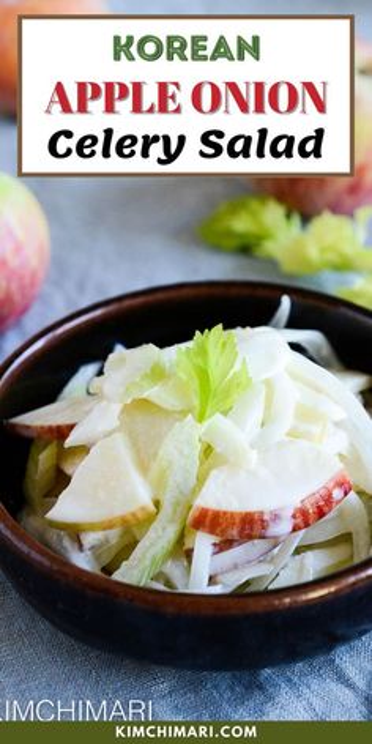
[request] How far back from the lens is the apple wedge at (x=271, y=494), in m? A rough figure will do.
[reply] 0.54 meters.
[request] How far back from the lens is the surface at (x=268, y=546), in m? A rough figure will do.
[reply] 0.55 meters.
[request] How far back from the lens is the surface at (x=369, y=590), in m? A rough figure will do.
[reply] 0.52 meters.
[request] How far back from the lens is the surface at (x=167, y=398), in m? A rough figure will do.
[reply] 0.57 meters.
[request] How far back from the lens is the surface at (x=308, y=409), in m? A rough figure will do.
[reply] 0.57 meters.
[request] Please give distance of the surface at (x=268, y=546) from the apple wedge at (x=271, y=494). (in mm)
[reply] Best guess: 19 millimeters.
